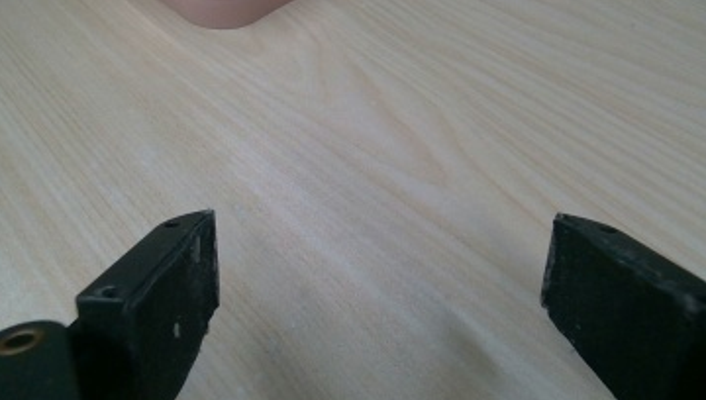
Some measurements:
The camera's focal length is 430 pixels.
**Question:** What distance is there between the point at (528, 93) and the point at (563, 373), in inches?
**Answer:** Roughly 4.1in.

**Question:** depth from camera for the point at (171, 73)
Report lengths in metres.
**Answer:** Close to 0.161m.

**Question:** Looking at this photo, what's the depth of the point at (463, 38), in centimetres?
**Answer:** About 18.5cm.

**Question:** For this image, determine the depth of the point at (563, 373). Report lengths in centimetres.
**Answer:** Close to 11.4cm.

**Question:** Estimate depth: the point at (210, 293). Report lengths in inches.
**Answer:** About 3.6in.

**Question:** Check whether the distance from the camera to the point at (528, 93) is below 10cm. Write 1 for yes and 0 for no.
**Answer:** 0

